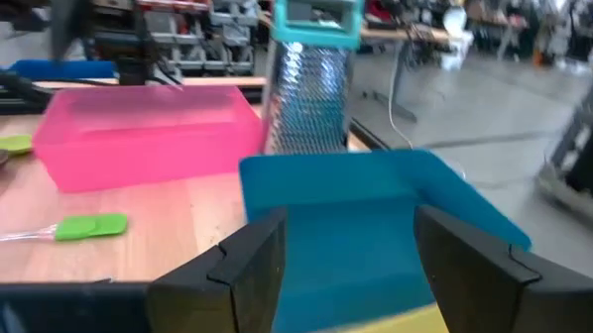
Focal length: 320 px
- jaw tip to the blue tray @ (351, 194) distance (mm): 312
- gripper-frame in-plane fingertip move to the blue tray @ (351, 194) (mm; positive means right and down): (31, 131)
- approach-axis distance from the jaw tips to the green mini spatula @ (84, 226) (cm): 18.1
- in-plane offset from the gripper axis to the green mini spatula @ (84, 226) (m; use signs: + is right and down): (-0.247, 0.118)
